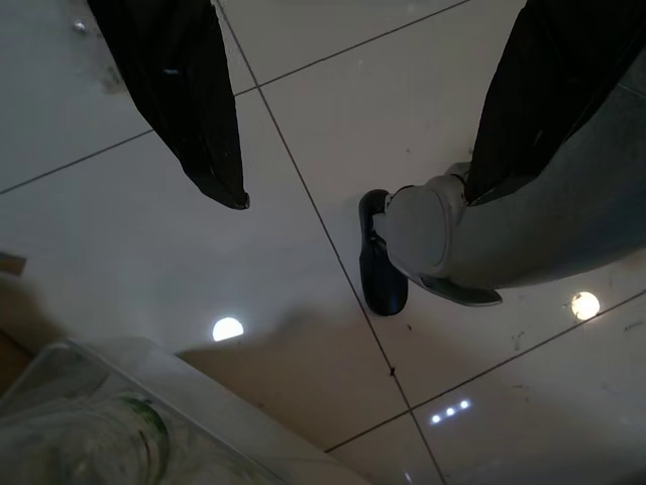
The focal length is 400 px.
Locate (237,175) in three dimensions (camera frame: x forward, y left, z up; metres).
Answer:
(0.103, 0.022, 0.019)

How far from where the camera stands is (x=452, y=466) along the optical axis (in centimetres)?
58.9

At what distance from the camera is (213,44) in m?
0.078

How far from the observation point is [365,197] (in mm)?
574

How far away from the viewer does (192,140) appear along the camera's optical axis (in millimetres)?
79

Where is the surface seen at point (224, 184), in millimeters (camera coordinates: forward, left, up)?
(94, 23, 15)

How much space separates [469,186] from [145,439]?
181mm

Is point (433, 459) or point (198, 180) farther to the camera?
point (433, 459)

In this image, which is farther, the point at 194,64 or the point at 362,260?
the point at 362,260

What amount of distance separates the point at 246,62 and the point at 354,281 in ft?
1.258

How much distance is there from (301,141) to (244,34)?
0.653 feet

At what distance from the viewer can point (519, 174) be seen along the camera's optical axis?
8.9 cm

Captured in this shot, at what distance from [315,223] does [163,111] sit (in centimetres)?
53.8

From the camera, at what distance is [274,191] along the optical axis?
2.013 ft

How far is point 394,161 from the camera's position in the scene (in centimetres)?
61.6

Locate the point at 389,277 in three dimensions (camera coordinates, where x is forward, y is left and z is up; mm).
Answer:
(584, -98, -41)

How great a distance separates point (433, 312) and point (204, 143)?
0.573 metres

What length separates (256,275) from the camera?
1.990ft

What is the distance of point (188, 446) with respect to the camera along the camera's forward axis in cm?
20.1

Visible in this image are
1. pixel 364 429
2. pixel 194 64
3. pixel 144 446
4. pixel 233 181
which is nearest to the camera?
pixel 194 64

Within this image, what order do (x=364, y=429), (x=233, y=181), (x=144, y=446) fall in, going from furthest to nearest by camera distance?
(x=364, y=429), (x=144, y=446), (x=233, y=181)

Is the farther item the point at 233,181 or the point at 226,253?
the point at 226,253

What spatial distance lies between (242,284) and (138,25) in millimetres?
557
